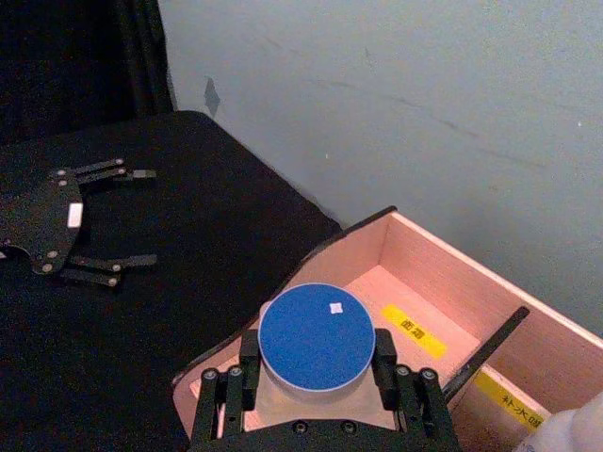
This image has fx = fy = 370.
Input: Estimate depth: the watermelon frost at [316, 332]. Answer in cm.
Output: About 14.6 centimetres from the camera.
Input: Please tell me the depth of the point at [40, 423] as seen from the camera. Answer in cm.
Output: Looks like 28.3 centimetres.
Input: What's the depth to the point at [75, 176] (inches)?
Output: Roughly 11.2 inches.
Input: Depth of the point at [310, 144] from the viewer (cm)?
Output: Depth: 48.5 centimetres.
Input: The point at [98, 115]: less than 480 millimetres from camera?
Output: No
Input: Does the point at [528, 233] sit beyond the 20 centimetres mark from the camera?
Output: Yes
